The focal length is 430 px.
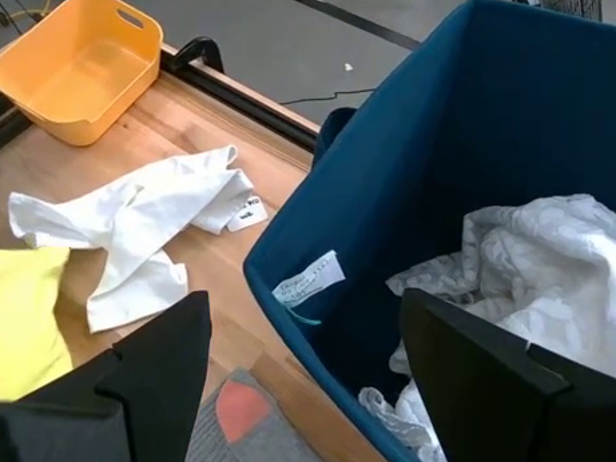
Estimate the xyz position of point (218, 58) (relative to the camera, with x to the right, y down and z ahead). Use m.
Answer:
(-0.140, -0.270, 0.666)

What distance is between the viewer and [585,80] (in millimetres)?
319

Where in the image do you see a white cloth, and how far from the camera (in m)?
[559,279], 0.323 m

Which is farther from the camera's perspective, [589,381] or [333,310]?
[333,310]

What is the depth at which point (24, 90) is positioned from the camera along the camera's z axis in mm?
580

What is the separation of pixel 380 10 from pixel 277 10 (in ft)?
1.583

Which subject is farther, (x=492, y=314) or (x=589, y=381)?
(x=492, y=314)

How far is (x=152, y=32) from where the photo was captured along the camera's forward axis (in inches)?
23.45

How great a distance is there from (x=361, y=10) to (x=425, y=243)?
6.179 feet

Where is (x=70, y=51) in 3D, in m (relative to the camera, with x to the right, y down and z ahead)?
(-0.359, -0.271, 0.622)

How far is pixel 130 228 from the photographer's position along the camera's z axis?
47.4cm

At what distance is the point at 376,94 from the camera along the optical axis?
0.867ft

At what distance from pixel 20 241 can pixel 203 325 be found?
531mm

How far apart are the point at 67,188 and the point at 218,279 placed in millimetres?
247

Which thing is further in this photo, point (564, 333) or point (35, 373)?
point (35, 373)

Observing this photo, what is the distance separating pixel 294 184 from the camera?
0.554 m

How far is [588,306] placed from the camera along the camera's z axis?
0.951ft

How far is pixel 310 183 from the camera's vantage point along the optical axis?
0.775 ft
